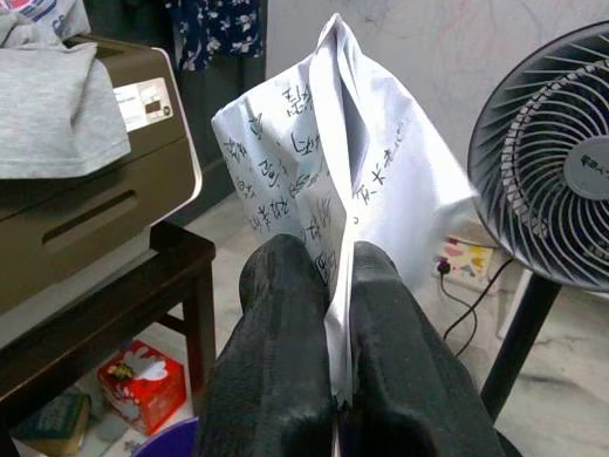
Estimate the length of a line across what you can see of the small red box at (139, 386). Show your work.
Real span ≈ 13.8 cm
Edges: (116, 410), (167, 359)
Apparent span = √((167 - 116)² + (410 - 359)²) = 72 px
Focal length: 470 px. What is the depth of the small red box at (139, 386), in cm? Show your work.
Distance from the camera = focal length · real span / apparent span = 470 · 13.8 / 72 = 90.1 cm
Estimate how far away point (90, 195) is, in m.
0.502
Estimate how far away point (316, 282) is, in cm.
7.9
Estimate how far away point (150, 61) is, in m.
0.570
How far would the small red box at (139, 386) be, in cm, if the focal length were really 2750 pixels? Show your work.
Distance from the camera = focal length · real span / apparent span = 2750 · 13.8 / 72 = 527.1 cm
